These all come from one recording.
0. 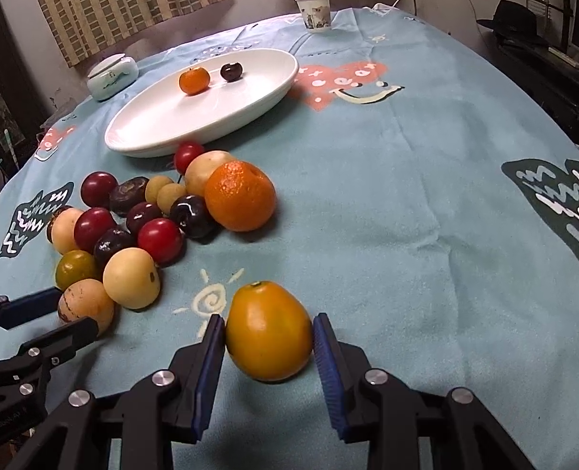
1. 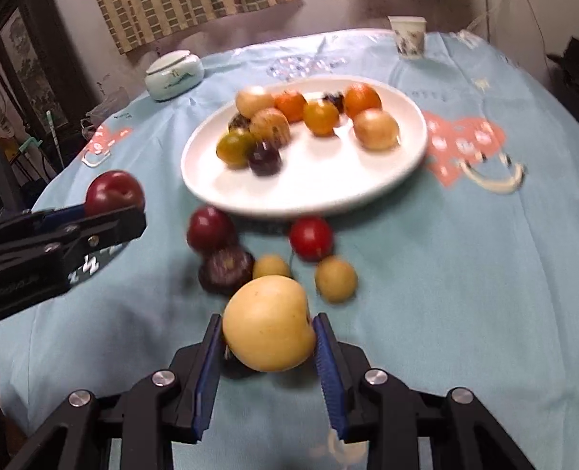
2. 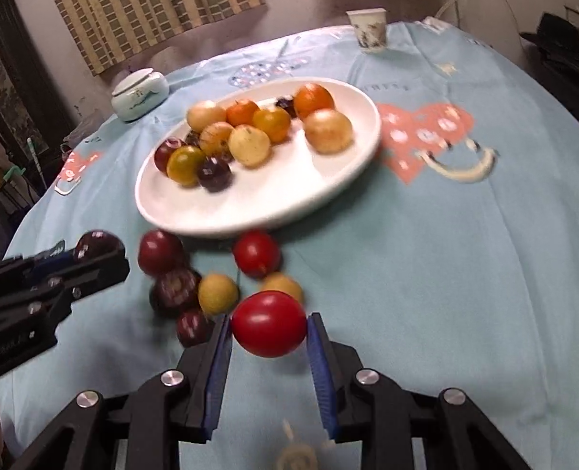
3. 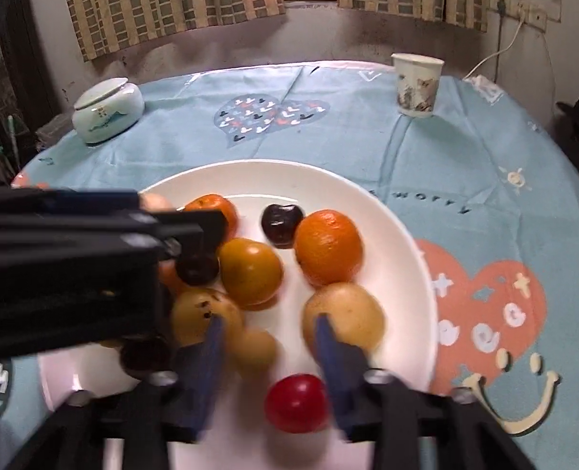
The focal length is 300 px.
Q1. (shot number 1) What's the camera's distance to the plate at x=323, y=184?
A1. about 10.3 in

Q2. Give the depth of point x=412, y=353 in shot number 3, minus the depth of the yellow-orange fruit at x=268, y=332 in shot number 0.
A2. 1.1 in

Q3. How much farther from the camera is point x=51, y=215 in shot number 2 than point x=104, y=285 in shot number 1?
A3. 4.8 in

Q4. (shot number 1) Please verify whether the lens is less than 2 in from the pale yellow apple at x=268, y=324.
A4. no

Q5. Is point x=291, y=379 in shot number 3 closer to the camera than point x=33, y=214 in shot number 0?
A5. yes

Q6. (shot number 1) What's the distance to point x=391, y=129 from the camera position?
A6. about 10.1 in

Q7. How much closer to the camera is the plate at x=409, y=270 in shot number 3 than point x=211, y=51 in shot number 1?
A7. 38.0 in

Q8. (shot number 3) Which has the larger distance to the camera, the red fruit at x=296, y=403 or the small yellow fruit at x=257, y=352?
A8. the small yellow fruit

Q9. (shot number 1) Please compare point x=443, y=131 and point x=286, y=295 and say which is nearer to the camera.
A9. point x=286, y=295

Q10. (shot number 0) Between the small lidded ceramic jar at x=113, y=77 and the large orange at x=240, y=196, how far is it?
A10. about 24.7 in

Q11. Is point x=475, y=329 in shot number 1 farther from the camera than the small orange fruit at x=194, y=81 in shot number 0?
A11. no

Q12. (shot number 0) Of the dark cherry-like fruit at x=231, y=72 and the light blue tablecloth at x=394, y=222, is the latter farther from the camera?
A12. no

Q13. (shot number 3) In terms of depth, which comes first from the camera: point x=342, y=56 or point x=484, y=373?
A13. point x=484, y=373

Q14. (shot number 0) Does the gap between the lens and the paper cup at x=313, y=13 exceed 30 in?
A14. no

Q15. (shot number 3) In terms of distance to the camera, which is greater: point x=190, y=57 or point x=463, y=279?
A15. point x=190, y=57

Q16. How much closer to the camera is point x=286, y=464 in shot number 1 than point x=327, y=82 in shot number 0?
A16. 7.7 in

